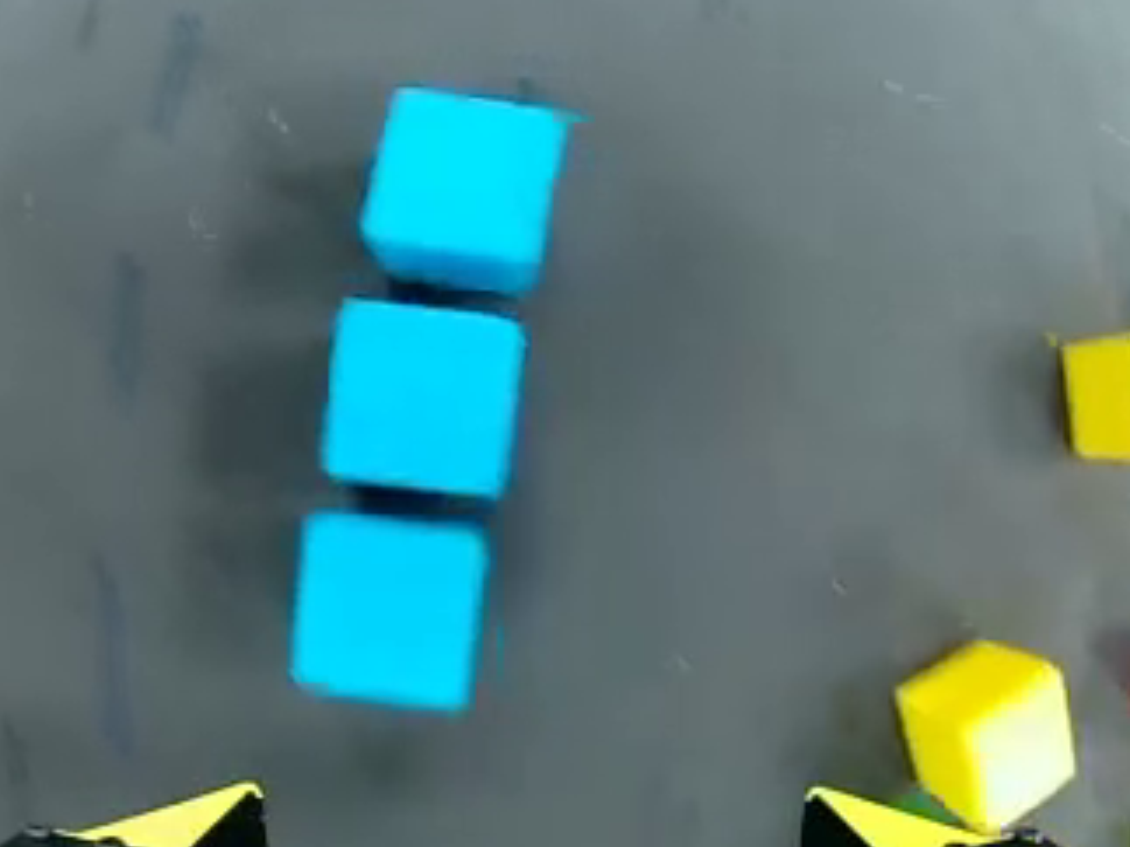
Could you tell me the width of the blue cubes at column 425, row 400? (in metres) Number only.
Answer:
0.031
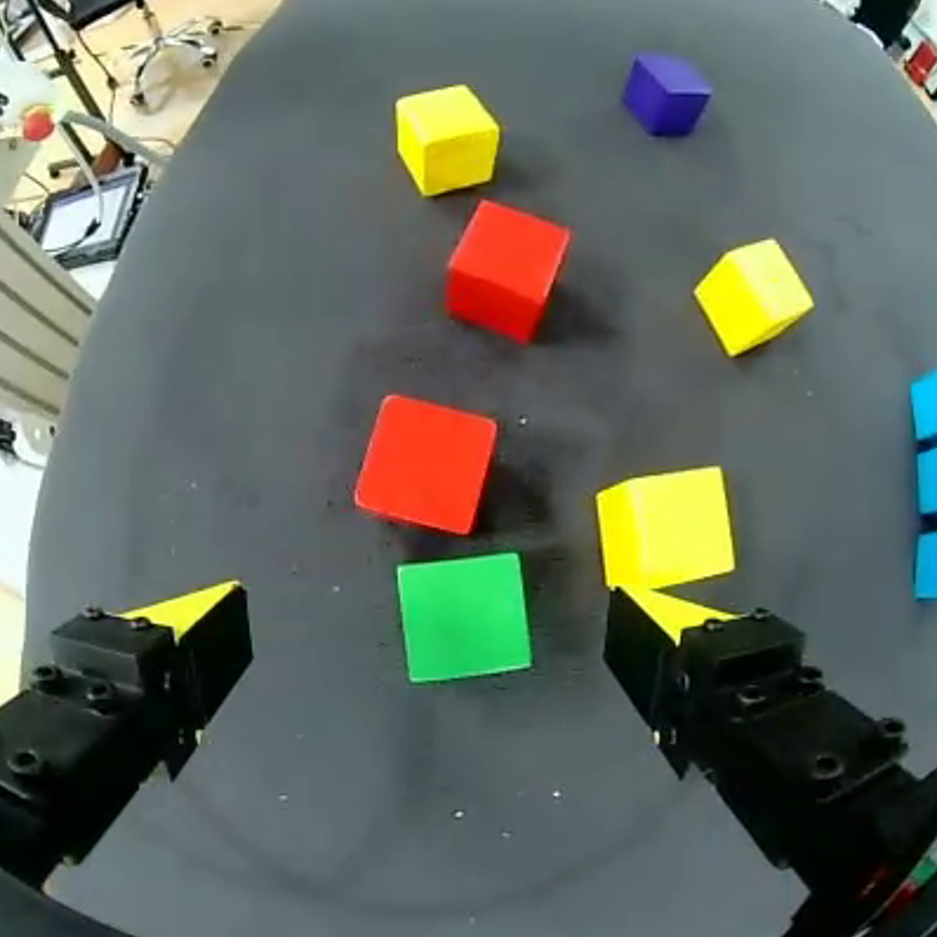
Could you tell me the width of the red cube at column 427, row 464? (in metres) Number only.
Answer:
0.030
